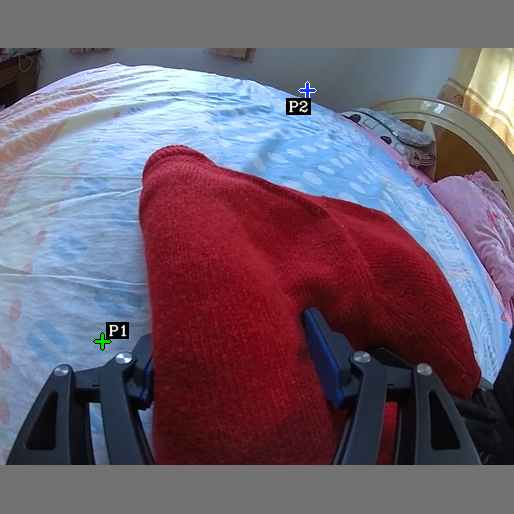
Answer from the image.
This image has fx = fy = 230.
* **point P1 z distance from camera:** 3.7 inches.
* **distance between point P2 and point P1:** 89.7 inches.
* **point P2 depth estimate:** 65.4 inches.
